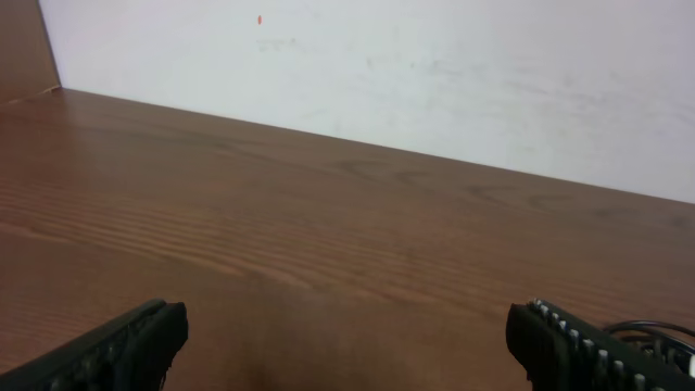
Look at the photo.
Of pixel x=299, y=16 and pixel x=67, y=270, which has the smaller depth?
a: pixel x=299, y=16 b: pixel x=67, y=270
=> b: pixel x=67, y=270
please estimate depth for pixel x=251, y=113
a: 60.0 cm b: 588.2 cm c: 274.9 cm d: 128.4 cm
=> a: 60.0 cm
What distance separates pixel x=393, y=215 from the camera?
a: 43.9 cm b: 22.4 cm c: 86.1 cm
=> a: 43.9 cm
